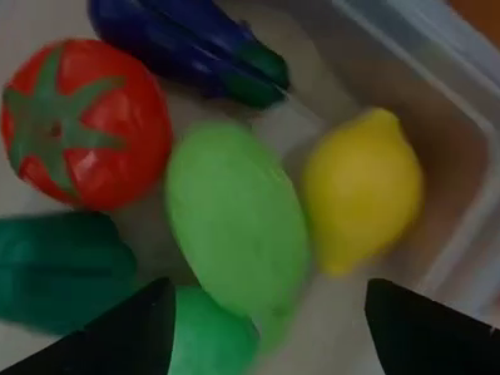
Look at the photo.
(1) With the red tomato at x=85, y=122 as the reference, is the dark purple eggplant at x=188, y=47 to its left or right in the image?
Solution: Right.
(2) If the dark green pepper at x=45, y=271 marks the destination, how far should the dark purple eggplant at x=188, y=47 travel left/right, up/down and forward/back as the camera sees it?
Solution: Left 1.6 in, down 2.8 in, back 0.4 in.
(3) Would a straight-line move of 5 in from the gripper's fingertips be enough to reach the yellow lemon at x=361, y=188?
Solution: Yes.
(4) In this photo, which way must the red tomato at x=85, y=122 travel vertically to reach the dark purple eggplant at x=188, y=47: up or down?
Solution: Up.
